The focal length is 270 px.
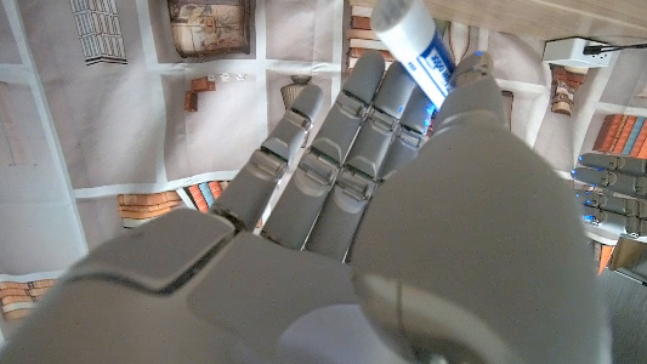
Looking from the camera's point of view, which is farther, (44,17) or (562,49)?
(562,49)

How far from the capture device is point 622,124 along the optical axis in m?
0.70

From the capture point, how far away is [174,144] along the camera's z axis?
0.52 m

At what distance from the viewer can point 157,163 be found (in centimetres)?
52.6

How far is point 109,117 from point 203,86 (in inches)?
6.83

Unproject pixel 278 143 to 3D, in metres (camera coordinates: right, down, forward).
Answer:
(-0.018, -0.015, 0.114)

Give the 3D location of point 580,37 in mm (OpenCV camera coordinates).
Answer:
(595, -310, 594)

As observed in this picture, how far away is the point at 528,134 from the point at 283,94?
25.36 inches

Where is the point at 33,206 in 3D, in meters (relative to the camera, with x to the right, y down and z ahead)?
(-0.531, 0.043, 0.528)

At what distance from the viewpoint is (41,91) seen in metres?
0.48

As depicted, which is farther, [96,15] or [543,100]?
[543,100]

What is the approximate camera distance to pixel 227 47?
49.7cm

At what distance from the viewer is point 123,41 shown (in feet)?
1.57

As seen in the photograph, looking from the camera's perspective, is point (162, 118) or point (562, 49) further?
point (562, 49)

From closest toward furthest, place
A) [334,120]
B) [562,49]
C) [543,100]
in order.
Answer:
[334,120]
[562,49]
[543,100]

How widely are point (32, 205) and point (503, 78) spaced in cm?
101.7

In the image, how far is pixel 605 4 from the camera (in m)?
0.42

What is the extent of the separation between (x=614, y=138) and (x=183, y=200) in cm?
111.8

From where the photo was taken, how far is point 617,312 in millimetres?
1411

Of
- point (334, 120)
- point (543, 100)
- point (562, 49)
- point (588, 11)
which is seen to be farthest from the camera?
point (543, 100)

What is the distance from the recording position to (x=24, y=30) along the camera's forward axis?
1.486ft

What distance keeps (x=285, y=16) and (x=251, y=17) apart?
0.06 metres

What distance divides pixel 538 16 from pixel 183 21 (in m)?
0.65
